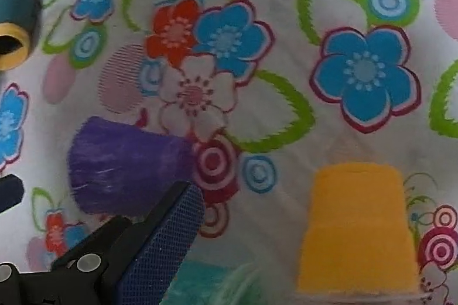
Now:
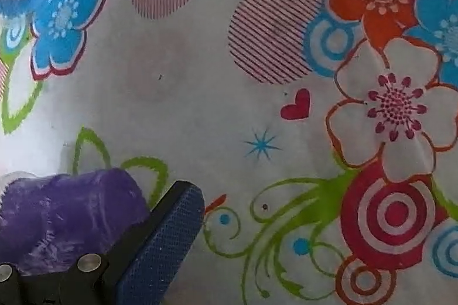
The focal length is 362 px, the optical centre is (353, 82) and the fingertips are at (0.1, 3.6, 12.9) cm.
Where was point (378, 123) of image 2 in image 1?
[186, 110]
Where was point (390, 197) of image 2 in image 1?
[205, 152]
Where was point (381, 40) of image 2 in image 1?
[178, 62]
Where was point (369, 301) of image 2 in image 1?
[217, 229]
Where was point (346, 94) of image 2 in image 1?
[165, 101]
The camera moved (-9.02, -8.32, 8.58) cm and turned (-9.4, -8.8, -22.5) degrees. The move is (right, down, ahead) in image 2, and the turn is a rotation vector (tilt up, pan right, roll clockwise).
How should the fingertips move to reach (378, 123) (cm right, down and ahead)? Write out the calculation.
Match in image 1: (186, 110)
Lens distortion: noticeable, but triangulation still works here
With the camera's turn undone = (186, 110) rotated by (9.4, 8.8, 22.5) degrees = (260, -1)
Disparity in y = -1 - 123 = -124 px
Pixels from centre = -1 - 82 = -83 px
Depth = (focal length · move down - pixels from centre · move ahead) / disparity = (362 · (-8.32) - (-83) · 8.58) / (-124) = (-3011.84 - (-712.14)) / (-124) = -2299.7 / (-124) = 18.5 cm
Right of the camera = (x - centre x) · depth / focal length = (378 - 353) · 18.5 / 362 = 1.3 cm
Down from the camera = (y - centre y) · depth / focal length = (123 - 82) · 18.5 / 362 = 2.1 cm
Offset = (right, down, depth) - fingertips = (1.3, 2.1, 18.5) - (0.1, 3.6, 12.9) = (1.2, -1.5, 5.6) cm
Is that point where the fingertips would close? no
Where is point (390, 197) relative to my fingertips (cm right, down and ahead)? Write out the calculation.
Match in image 1: (205, 152)
Lens distortion: noticeable, but triangulation still works here
With the camera's turn undone = (205, 152) rotated by (9.4, 8.8, 22.5) degrees = (263, 43)
Disparity in y = 43 - 197 = -154 px
Pixels from centre = 43 - 82 = -39 px
Depth = (focal length · move down - pixels from centre · move ahead) / disparity = (362 · (-8.32) - (-39) · 8.58) / (-154) = (-3011.84 - (-334.62)) / (-154) = -2677.22 / (-154) = 17.4 cm
Right of the camera ≈ 1.8 cm
Down from the camera ≈ 5.8 cm
Offset = (right, down, depth) - fingertips = (1.8, 5.8, 17.4) - (0.1, 3.6, 12.9) = (1.7, 2.2, 4.5) cm
Is that point where the fingertips would close? no
